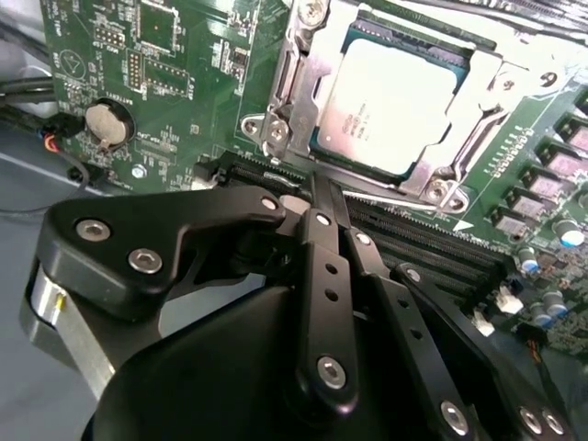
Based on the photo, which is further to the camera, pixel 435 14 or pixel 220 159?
pixel 220 159

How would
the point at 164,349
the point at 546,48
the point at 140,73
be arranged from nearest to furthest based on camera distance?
1. the point at 164,349
2. the point at 546,48
3. the point at 140,73

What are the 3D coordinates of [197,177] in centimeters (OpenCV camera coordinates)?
(-4.1, -1.7, 15.9)

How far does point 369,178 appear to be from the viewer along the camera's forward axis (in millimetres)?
153

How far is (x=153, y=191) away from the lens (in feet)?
0.641

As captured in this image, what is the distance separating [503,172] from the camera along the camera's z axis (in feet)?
0.476

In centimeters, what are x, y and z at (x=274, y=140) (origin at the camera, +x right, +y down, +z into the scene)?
(-0.8, -3.3, 15.3)

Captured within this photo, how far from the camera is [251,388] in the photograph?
0.064 m

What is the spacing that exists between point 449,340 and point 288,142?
95 millimetres

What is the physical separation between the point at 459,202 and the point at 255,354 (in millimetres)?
123

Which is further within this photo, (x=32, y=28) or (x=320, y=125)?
(x=32, y=28)

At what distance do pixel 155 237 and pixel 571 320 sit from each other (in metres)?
0.205

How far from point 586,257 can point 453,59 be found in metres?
0.111

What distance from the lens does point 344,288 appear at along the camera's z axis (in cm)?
9.0

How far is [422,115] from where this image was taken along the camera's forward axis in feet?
0.432

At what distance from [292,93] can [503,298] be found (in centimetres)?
12.9

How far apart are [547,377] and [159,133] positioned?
8.63 inches

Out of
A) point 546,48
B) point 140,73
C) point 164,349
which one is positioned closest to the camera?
point 164,349

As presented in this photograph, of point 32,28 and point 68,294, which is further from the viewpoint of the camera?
point 32,28

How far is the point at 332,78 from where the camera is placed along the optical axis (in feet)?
0.431

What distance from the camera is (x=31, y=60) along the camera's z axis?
0.599 feet

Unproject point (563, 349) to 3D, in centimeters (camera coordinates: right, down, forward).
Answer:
(14.7, 7.2, 19.6)

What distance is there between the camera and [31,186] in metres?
0.187
